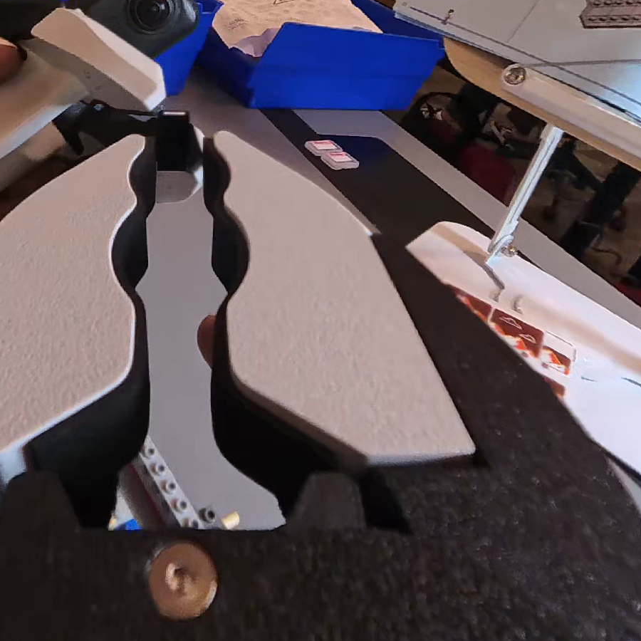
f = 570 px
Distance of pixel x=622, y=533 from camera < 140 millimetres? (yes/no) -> yes
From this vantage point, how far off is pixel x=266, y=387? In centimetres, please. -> 7.5 centimetres
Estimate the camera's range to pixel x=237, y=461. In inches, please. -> 3.3 inches
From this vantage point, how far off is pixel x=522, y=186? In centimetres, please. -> 44.0 centimetres
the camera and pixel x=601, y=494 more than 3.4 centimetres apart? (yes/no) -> yes
